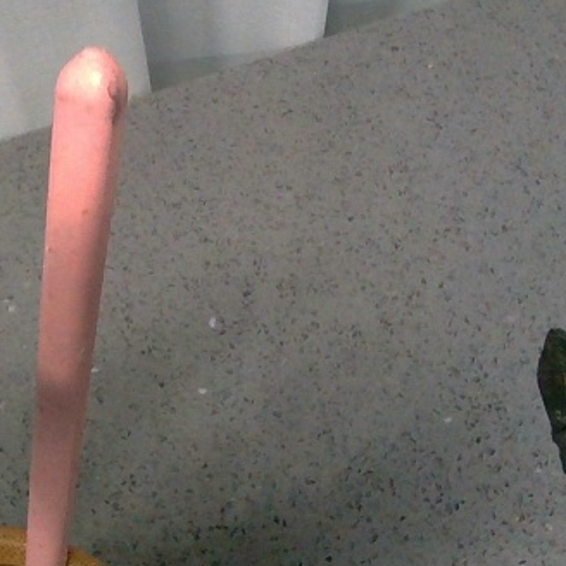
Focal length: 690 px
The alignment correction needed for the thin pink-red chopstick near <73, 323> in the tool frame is 2 cm to the left and 1 cm up.
